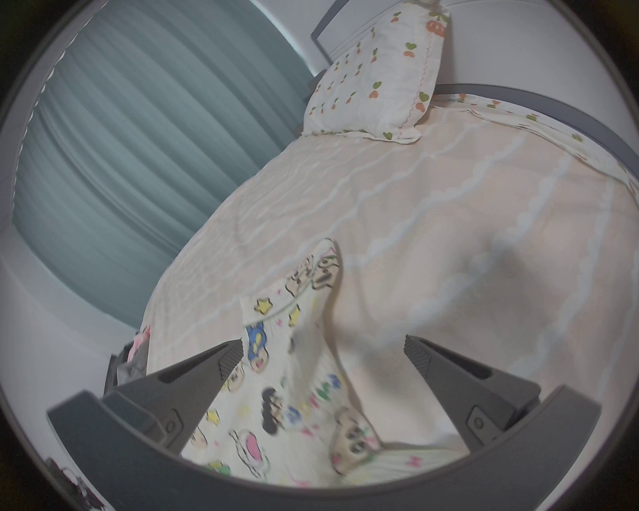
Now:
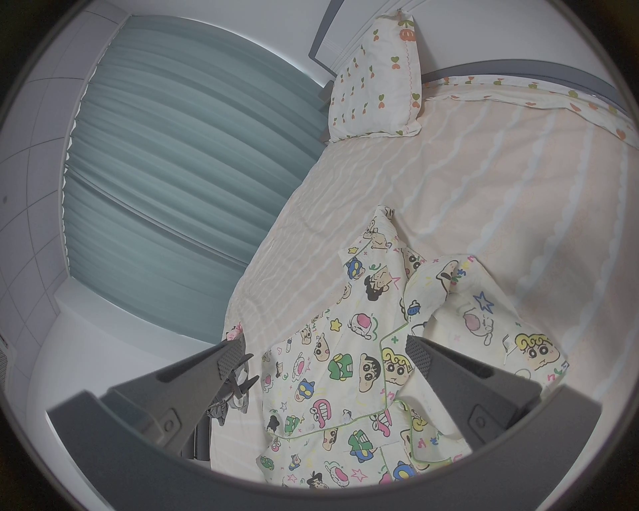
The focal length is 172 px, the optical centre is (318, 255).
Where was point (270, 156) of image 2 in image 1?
[232, 134]
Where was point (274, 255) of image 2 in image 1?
[198, 253]
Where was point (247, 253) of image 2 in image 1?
[182, 237]
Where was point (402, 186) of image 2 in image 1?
[374, 213]
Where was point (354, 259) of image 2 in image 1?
[259, 327]
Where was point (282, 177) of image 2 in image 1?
[240, 161]
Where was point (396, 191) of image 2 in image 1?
[362, 218]
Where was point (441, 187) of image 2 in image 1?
[447, 240]
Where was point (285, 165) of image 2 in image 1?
[246, 148]
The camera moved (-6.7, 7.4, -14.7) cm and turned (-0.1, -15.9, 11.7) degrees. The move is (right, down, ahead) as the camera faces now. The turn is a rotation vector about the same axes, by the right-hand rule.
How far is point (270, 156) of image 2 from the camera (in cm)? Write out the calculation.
In image 1: (232, 134)
Lens distortion: too large to triangulate
Depth ≈ 122.7 cm
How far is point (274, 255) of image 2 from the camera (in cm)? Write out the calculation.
In image 1: (198, 253)
Lens distortion: too large to triangulate
Depth ≈ 88.7 cm
